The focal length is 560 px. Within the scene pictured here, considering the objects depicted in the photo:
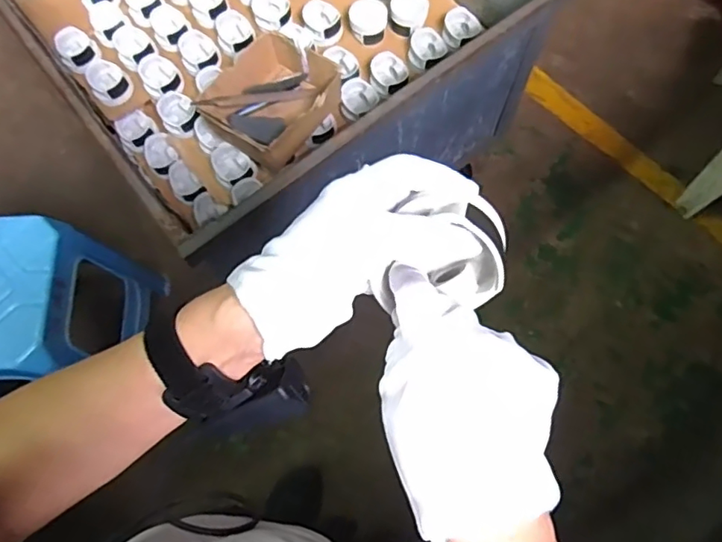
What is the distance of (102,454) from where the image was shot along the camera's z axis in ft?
1.024

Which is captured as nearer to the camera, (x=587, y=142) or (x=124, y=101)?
(x=124, y=101)

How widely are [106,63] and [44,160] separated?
508 mm

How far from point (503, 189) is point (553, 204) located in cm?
14.5

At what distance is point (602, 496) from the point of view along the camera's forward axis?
4.135 ft

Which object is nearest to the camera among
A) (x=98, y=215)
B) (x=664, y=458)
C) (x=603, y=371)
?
(x=664, y=458)

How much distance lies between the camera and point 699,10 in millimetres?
1593

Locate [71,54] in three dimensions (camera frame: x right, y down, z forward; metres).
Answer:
(-0.575, -0.431, 1.107)

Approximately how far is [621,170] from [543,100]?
0.918 feet

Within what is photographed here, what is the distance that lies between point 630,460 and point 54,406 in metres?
1.269

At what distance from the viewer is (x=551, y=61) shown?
167.6 cm

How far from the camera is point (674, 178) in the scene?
4.795 feet

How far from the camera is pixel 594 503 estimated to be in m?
1.265

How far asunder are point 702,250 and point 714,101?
428 millimetres

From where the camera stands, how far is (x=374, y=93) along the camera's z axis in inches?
41.57

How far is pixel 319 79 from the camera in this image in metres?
0.989

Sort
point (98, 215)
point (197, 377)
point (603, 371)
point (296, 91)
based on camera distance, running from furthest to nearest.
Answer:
point (98, 215) > point (603, 371) > point (296, 91) > point (197, 377)

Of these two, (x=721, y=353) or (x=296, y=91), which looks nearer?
(x=296, y=91)

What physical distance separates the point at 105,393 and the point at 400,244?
19.3cm

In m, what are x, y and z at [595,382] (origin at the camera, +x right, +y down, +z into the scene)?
(0.578, 0.275, 1.371)

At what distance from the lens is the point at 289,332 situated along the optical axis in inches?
12.41

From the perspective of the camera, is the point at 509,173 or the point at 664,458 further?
the point at 509,173

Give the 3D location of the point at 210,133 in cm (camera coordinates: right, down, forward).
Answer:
(-27.9, -25.6, 103.4)
